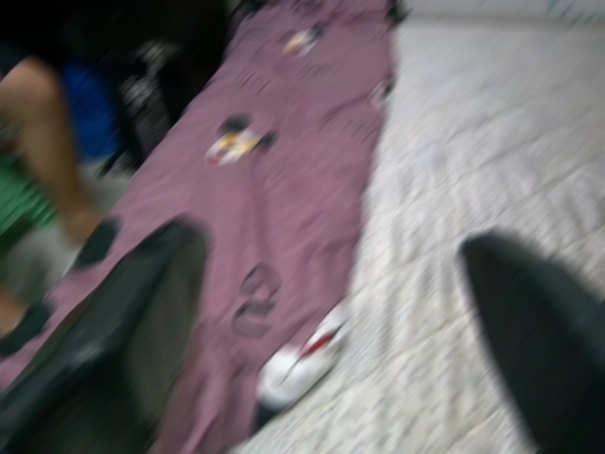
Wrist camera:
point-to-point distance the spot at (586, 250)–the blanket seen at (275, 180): 46.2 cm
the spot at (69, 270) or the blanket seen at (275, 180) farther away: the blanket seen at (275, 180)
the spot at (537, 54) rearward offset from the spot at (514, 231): 42.4 cm
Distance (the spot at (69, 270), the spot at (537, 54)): 114.8 cm
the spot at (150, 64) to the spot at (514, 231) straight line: 103.6 cm
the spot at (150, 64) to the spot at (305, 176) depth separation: 48.0 cm
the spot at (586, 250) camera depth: 53.1 cm
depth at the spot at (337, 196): 58.6 cm
